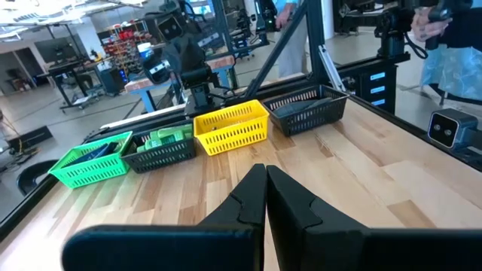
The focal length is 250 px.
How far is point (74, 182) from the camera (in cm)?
50.9
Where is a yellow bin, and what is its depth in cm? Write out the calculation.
Position in the image: (231, 127)
Edge pixels: (197, 138), (267, 117)
Size in pixels = √((267 − 197)² + (138 − 117)²) = 73 px
Actual size ≈ 14.5 cm
Depth = focal length × actual size / size in pixels = 250 × 14.5 / 73 = 49.7 cm
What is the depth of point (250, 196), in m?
0.075
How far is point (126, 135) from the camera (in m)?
0.585
